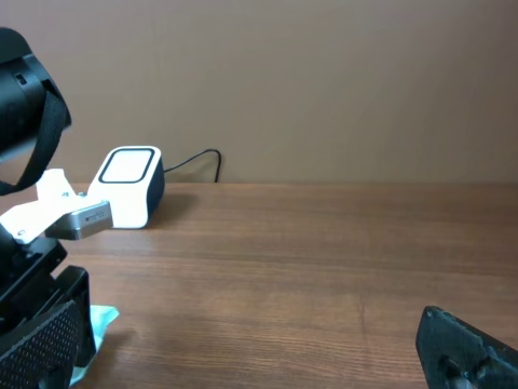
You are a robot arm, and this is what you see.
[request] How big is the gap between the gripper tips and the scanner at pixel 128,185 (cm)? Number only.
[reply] 43.9
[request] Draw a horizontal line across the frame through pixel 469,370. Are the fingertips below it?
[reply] no
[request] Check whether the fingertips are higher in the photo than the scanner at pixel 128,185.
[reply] no
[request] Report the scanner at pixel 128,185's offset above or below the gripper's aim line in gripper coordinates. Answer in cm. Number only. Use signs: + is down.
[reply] 12.5
